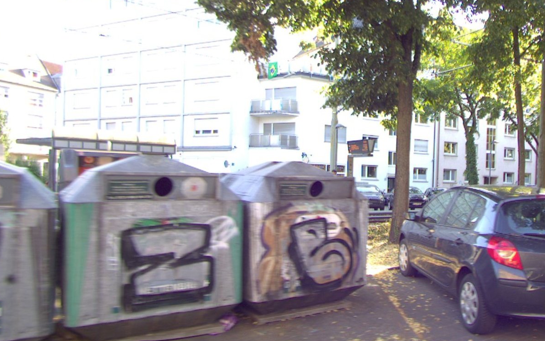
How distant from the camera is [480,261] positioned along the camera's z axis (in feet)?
13.8

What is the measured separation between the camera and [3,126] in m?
54.1

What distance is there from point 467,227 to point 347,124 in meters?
36.8

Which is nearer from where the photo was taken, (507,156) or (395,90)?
(395,90)

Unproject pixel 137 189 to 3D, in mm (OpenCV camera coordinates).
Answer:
(-1144, 157, 4055)

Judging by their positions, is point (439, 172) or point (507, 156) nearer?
point (439, 172)

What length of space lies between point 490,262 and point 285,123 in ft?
118

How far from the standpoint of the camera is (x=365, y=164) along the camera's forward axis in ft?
137

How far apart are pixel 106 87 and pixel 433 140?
3276 centimetres

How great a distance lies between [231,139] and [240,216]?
33635mm

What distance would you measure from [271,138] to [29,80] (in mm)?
40274

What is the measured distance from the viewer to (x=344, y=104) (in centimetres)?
995

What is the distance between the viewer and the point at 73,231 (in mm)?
3778

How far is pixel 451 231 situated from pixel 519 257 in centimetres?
102

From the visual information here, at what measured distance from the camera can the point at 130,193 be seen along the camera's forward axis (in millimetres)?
4029

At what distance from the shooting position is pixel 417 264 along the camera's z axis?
6.96m

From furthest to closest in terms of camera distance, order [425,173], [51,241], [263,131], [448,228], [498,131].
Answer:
1. [498,131]
2. [425,173]
3. [263,131]
4. [448,228]
5. [51,241]

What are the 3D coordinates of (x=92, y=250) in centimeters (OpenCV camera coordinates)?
(-145, 63, 386)

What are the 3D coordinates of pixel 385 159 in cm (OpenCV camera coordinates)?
(1097, -108, 4287)

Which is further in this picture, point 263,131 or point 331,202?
point 263,131

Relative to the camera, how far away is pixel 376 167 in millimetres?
42377

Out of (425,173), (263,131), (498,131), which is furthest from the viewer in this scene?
(498,131)

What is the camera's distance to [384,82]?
9.15 meters
